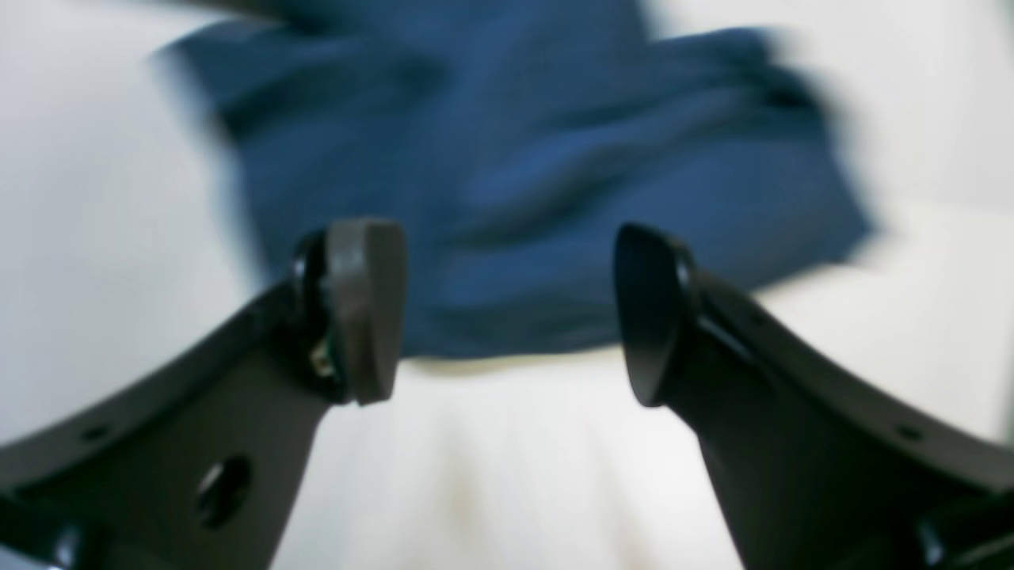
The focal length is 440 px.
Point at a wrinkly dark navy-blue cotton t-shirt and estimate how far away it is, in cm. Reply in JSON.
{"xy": [494, 121], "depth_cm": 22.4}
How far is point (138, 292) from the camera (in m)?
0.190
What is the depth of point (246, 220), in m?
0.199
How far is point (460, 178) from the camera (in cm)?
21.7
